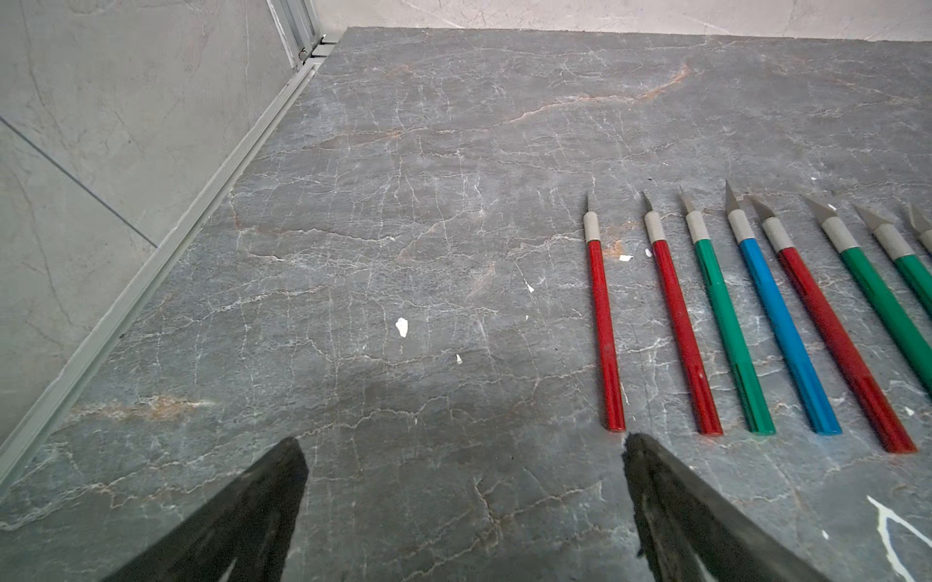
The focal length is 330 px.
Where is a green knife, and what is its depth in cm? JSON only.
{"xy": [723, 308], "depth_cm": 16.1}
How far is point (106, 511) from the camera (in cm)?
13.1
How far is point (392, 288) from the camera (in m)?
0.181
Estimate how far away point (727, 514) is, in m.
0.066
